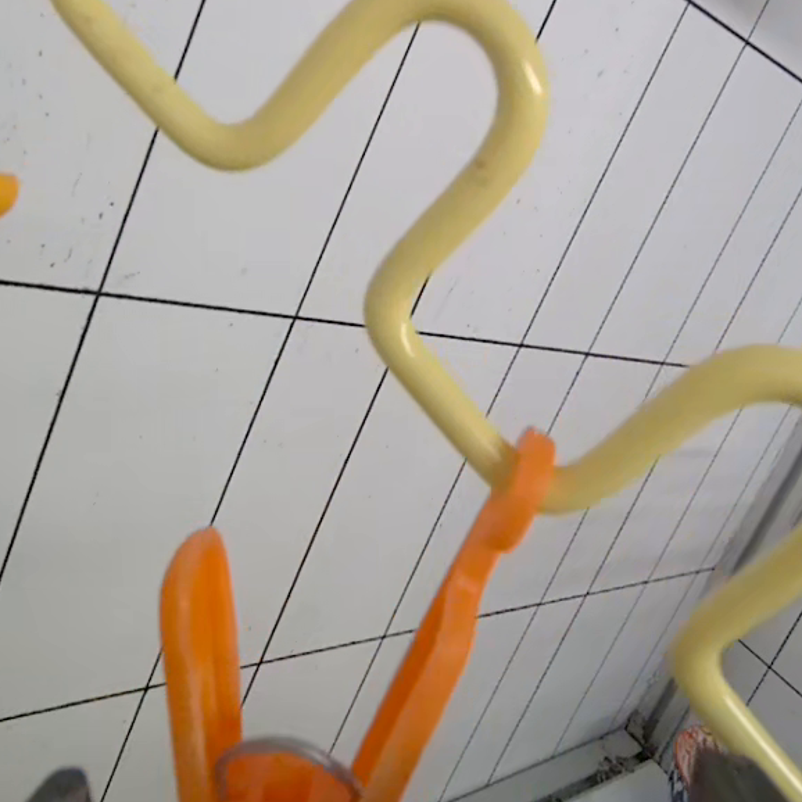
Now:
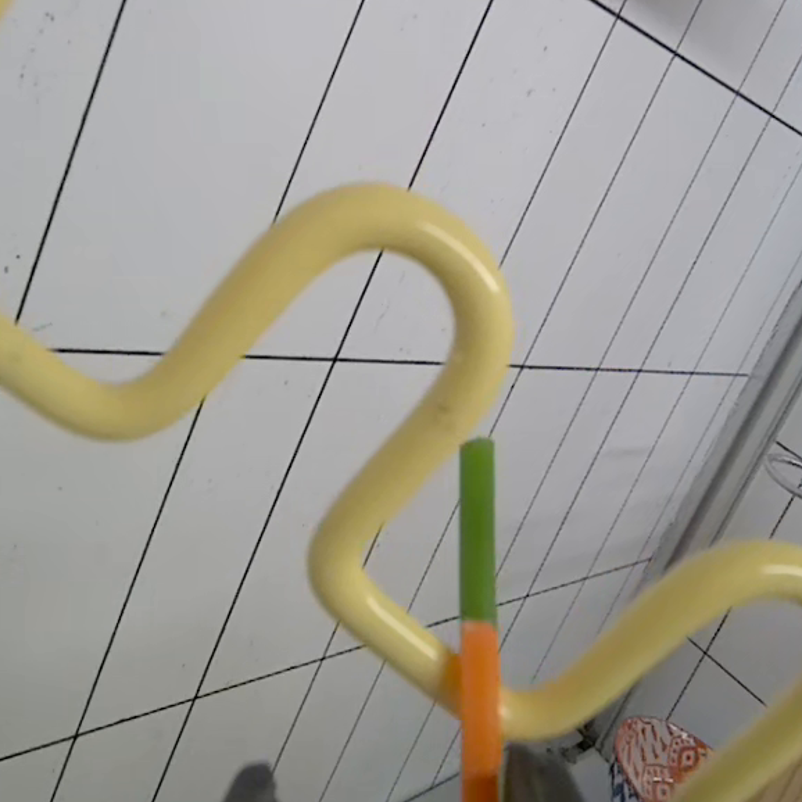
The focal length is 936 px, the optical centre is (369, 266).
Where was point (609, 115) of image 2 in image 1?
[680, 102]
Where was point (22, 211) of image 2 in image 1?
[117, 160]
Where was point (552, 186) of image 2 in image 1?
[621, 171]
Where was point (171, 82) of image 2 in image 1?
[257, 43]
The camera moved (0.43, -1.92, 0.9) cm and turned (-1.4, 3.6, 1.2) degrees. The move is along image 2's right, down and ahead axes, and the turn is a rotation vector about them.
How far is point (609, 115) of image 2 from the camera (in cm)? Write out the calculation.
Same point in image 1: (680, 102)
Lens distortion: small, but non-square pixels can throw off triangulation
Estimated depth ≈ 41.5 cm
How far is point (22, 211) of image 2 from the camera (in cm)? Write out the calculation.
Same point in image 1: (117, 160)
Lens distortion: small
Corrected for the turn = (117, 160) rotated by (1.4, -3.6, -1.2) degrees = (49, 141)
Disparity in y = 141 - 211 = -70 px
Pixels from centre = 141 - 266 = -125 px
Depth = (focal length × move down - pixels from centre × move ahead) / disparity = (936 × (-1.92) - (-125) × 0.9) / (-70) = (-1797.12 - (-112.5)) / (-70) = -1684.62 / (-70) = 24.1 cm
